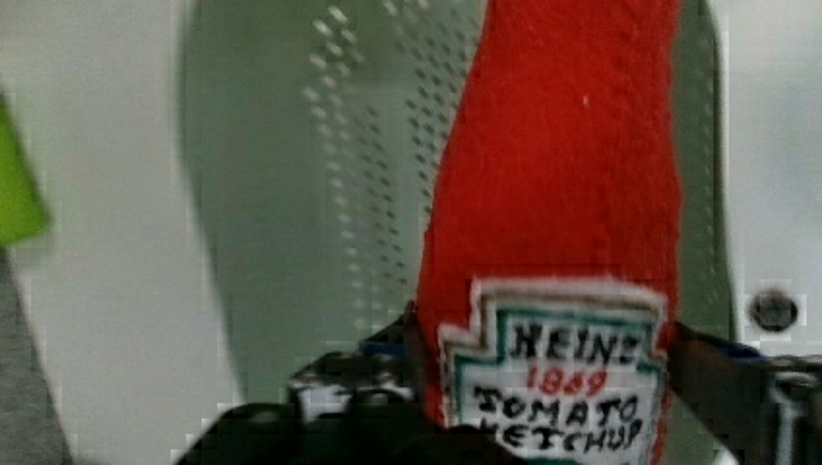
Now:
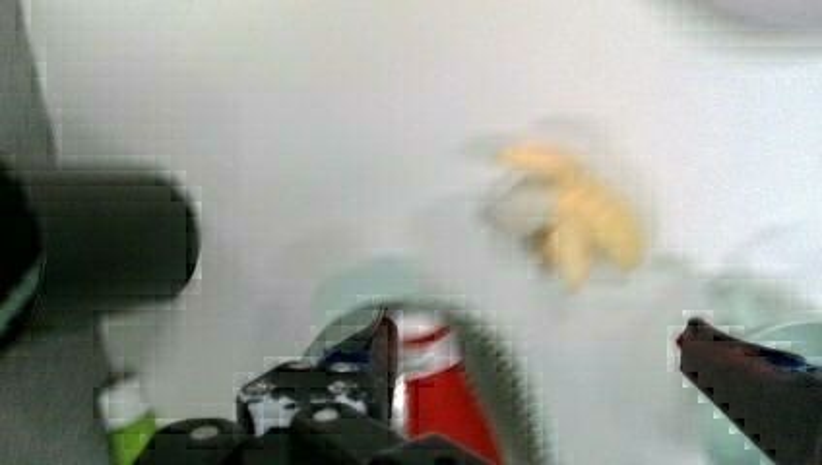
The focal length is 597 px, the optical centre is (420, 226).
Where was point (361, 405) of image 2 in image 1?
on the gripper
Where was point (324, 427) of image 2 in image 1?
on the gripper
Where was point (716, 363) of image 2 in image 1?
on the gripper
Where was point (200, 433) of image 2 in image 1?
on the gripper
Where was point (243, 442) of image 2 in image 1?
on the gripper
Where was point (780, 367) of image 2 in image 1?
on the gripper
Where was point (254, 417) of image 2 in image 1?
on the gripper
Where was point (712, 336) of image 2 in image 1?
on the gripper
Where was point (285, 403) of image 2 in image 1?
on the gripper
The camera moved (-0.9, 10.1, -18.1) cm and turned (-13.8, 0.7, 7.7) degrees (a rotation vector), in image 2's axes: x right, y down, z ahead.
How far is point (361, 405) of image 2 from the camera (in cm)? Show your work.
In image 1: it moves with the camera, so can't triangulate
Estimated depth: about 10.7 cm
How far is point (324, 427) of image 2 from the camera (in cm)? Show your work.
In image 1: it moves with the camera, so can't triangulate
Estimated depth: about 9.5 cm
